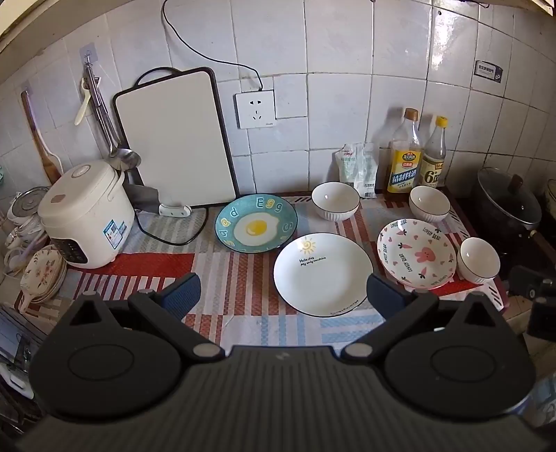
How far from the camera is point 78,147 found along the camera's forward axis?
0.57 m

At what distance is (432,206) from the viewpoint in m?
0.62

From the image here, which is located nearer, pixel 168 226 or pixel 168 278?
pixel 168 278

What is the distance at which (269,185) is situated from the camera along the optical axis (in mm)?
726

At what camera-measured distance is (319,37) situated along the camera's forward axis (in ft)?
1.49

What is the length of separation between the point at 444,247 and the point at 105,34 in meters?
0.95

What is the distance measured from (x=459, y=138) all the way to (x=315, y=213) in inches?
19.36

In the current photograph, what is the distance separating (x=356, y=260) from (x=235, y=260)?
10.56 inches

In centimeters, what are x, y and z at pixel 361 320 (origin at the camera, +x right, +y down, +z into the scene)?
(15.5, 19.8, 45.2)

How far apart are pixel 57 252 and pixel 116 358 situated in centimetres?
75.7

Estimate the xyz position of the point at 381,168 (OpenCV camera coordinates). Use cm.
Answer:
(28.1, -13.1, 67.7)

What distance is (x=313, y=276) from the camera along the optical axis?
1.723ft

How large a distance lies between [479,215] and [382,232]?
12.74 inches

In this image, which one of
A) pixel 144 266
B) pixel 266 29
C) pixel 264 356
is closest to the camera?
pixel 264 356

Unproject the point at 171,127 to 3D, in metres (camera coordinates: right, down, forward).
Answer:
(-0.256, -0.209, 0.556)

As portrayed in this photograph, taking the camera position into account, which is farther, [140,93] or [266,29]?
[140,93]

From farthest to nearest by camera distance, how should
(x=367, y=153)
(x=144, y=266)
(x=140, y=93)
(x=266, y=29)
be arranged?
(x=367, y=153) > (x=144, y=266) > (x=140, y=93) > (x=266, y=29)

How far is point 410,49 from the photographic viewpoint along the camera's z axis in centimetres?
45.4

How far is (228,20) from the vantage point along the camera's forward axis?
41.9cm

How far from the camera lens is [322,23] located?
0.43 metres

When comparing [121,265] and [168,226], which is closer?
[121,265]

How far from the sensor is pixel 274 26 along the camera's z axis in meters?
0.44

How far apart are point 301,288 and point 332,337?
0.389 feet
